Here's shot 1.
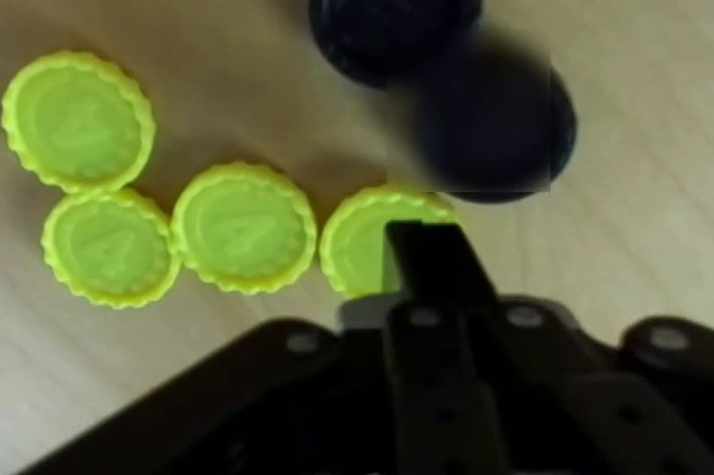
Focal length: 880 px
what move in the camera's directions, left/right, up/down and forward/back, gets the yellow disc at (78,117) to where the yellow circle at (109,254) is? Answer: 0.3 cm to the right / 3.0 cm down / 1.6 cm forward
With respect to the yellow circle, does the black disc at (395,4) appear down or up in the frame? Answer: Up
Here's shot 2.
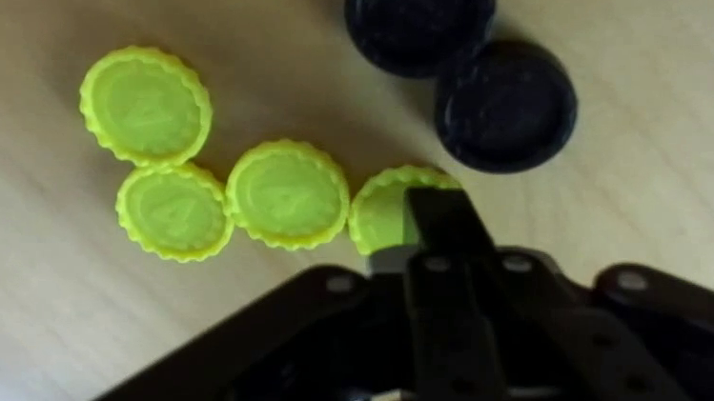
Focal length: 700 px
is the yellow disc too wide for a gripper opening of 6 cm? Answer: No
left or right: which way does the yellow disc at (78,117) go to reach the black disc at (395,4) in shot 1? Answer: Right
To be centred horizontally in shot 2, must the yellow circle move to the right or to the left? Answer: Right
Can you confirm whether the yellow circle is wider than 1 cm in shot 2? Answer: Yes
